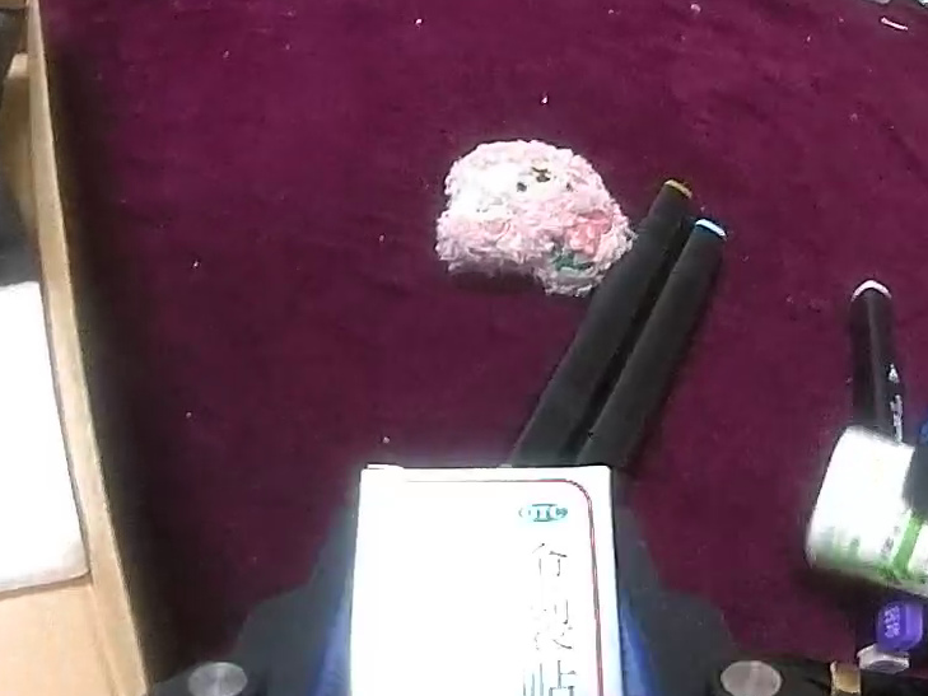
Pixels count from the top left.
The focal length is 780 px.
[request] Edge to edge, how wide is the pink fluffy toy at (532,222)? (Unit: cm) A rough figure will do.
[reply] 6 cm
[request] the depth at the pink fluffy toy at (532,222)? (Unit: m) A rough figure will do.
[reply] 0.23 m
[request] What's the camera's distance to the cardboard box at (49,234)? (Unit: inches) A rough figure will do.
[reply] 7 in
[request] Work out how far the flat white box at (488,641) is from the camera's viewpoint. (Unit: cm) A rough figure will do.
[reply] 9 cm
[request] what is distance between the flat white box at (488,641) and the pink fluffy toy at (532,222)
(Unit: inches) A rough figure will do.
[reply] 6 in
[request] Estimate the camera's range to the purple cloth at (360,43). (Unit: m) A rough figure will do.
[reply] 0.33 m
